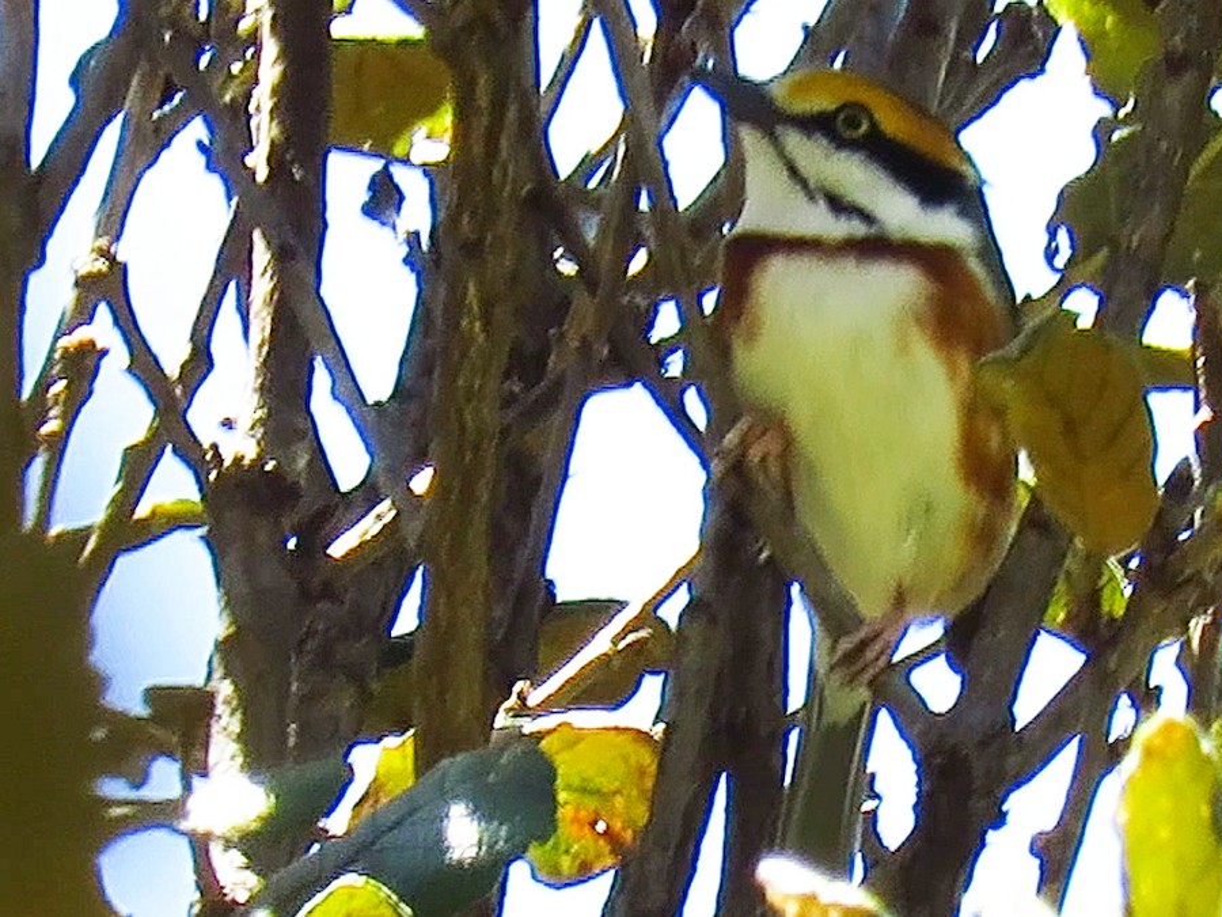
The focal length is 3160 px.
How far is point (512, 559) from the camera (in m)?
0.556
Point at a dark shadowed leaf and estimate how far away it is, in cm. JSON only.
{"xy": [1209, 208], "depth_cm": 52.0}
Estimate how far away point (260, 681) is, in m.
0.525
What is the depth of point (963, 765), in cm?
47.1
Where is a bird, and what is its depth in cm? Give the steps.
Pixel: (865, 381)
Opposite edges: (846, 74), (846, 870)
Span in pixels = 870 − 74 = 796 px
Real span ≈ 15.5 cm
Depth = focal length × real span / span in pixels = 3160 × 15.5 / 796 = 61.5 cm
